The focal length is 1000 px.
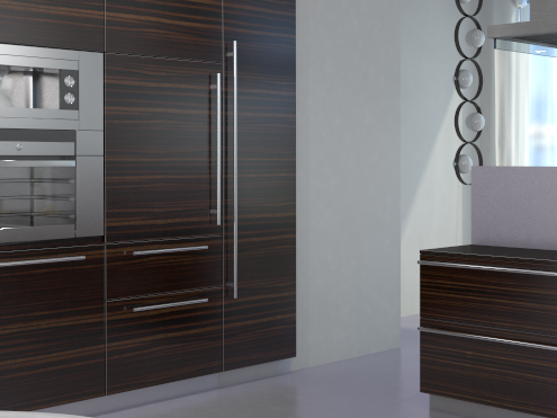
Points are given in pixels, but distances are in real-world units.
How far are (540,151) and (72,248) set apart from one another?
16.0 ft

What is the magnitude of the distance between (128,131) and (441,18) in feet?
13.8

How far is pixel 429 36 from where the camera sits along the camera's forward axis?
8.61 meters

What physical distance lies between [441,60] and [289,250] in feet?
10.7

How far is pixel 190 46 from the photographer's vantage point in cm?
565

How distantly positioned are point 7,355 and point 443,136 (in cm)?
493

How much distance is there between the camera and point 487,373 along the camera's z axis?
16.5ft

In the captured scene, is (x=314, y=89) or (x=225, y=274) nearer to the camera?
(x=225, y=274)

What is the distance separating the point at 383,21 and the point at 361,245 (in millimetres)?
1558

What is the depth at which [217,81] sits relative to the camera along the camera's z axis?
5.74m

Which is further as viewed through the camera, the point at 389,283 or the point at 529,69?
the point at 529,69

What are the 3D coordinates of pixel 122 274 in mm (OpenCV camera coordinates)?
(-827, 344, 5403)

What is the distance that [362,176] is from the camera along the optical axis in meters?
6.78

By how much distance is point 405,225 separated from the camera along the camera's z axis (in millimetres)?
8477

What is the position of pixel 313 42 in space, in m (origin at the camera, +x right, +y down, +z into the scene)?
(0.23, -1.08, 6.41)

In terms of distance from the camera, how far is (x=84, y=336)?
17.3 feet

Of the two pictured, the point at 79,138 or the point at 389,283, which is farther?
the point at 389,283

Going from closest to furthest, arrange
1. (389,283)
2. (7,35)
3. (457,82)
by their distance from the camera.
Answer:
(7,35) < (389,283) < (457,82)

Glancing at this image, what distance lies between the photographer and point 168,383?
18.7ft

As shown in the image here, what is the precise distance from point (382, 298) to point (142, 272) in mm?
2092

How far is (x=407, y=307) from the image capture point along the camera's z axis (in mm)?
8529

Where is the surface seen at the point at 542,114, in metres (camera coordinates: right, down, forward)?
(2.32, -0.83, 8.61)

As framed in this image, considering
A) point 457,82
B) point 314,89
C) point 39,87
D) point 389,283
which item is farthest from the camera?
point 457,82
